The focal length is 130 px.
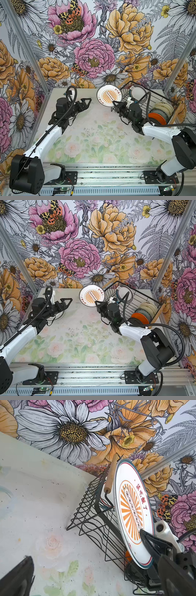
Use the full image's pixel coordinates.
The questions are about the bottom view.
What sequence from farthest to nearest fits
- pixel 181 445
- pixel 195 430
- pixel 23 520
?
pixel 181 445, pixel 195 430, pixel 23 520

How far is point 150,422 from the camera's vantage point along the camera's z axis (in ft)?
1.693

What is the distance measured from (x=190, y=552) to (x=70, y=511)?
353 mm

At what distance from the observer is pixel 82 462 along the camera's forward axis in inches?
23.97

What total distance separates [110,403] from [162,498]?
0.597 metres

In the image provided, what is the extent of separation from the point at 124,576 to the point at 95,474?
488mm

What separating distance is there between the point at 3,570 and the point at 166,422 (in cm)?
71.2

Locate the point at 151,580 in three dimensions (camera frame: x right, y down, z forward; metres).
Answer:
(0.105, 0.151, 0.258)

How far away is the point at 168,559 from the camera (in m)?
0.091

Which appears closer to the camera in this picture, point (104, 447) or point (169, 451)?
point (104, 447)

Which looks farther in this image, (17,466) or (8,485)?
(17,466)

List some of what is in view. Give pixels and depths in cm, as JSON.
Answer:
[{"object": "sunburst plate", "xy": [133, 515], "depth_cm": 24.3}, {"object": "dish rack", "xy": [88, 510], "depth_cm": 53.7}]

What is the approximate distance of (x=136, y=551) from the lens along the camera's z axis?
8.39 inches

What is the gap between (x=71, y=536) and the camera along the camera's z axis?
419 millimetres

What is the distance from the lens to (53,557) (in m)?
0.347

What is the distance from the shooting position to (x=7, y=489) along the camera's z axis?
32.6 centimetres

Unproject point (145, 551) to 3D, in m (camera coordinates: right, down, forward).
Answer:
(0.086, 0.091, 0.238)

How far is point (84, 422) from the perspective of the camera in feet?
1.423
